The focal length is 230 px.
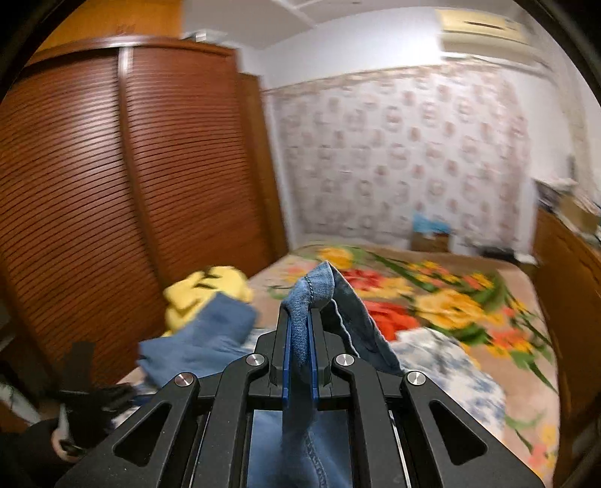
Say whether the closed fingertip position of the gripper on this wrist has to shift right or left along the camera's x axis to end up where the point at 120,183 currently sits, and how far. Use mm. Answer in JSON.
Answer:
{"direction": "left", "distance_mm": 725}

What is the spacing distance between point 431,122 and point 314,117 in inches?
40.59

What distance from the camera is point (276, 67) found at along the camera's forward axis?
68.94 inches

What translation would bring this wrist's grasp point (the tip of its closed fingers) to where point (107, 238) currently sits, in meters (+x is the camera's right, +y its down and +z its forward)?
(-0.761, -0.105, 0.559)

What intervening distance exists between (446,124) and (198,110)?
1729 mm

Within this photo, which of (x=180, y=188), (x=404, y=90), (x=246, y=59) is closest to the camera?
(x=180, y=188)

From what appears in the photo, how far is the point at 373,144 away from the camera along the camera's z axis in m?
1.713

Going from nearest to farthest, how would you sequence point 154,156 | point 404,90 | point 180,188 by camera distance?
point 154,156 → point 180,188 → point 404,90

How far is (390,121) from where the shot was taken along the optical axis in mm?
1557

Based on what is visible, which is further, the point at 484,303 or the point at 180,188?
the point at 180,188

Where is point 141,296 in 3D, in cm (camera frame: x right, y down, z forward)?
(-69.6, 17.7, 84.0)

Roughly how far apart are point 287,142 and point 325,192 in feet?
2.046

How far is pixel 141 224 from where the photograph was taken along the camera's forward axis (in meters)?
0.807

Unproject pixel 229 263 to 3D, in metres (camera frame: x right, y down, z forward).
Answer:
(-0.384, 0.042, 1.245)

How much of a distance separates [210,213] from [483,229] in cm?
200.5

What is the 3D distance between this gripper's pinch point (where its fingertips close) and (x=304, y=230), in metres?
2.344

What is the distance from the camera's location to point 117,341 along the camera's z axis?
2.369 feet

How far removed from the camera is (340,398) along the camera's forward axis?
2.55 inches

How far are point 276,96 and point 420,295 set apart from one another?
7.065ft

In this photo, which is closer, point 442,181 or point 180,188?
point 180,188

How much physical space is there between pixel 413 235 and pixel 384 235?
1.208ft

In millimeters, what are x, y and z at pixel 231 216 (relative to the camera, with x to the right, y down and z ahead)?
(-370, -215, 1222)

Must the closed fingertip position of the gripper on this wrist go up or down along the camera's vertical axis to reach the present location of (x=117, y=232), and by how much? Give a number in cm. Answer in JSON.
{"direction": "up", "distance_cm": 13.3}

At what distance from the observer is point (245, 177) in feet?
4.150

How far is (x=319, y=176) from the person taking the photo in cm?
208.5

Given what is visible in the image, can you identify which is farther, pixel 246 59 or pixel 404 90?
pixel 246 59

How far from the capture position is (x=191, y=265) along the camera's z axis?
3.400 feet
